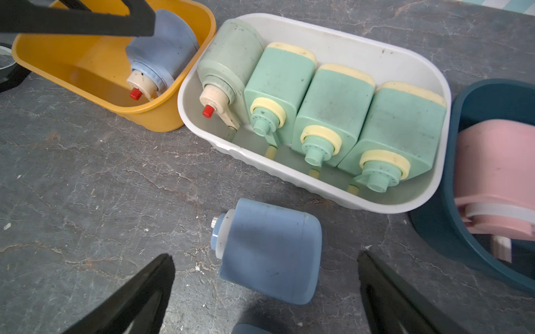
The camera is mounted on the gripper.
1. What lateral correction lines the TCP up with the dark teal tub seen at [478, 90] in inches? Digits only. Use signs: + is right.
+8.1
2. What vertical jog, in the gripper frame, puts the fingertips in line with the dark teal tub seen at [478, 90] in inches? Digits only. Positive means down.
-2.6
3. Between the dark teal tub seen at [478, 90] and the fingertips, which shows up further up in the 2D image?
the dark teal tub seen at [478, 90]
